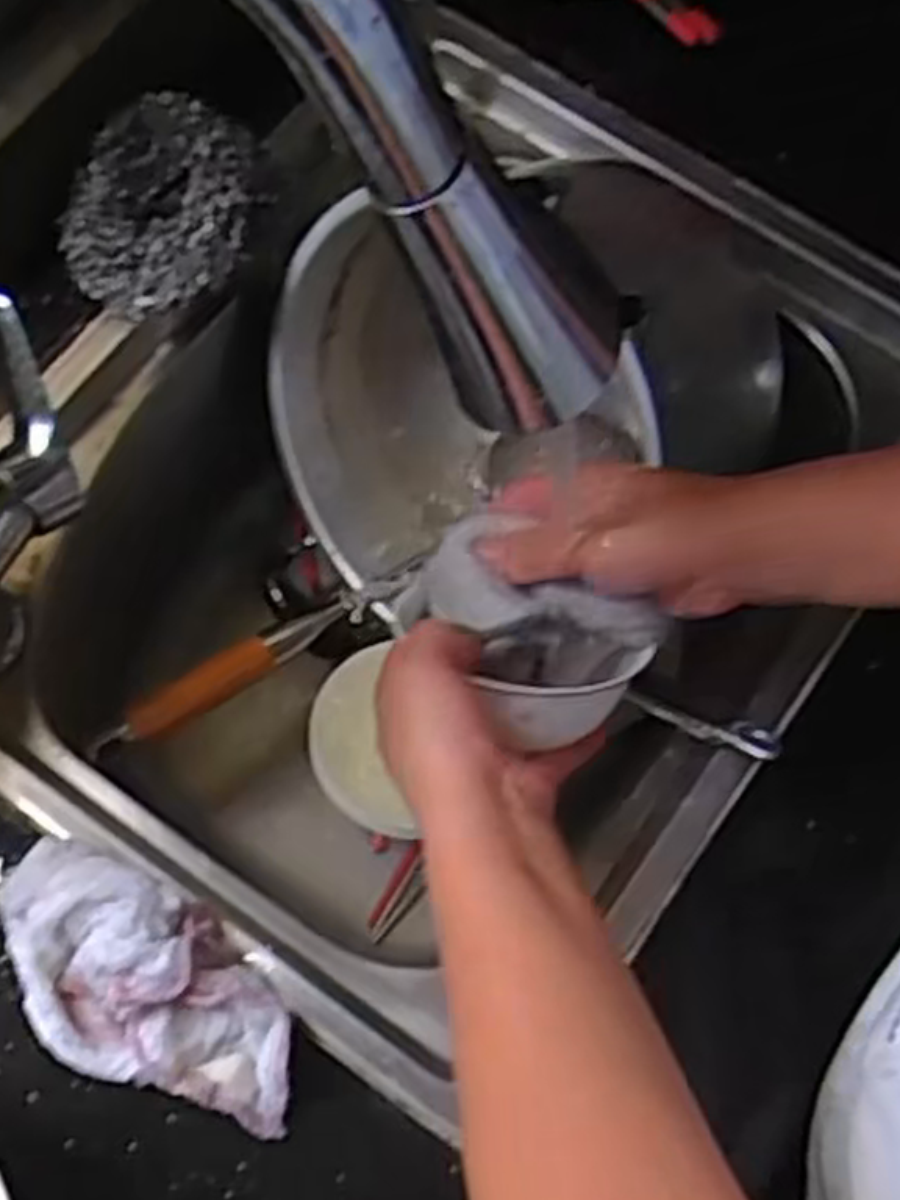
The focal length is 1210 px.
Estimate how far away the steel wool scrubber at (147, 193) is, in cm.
60.2
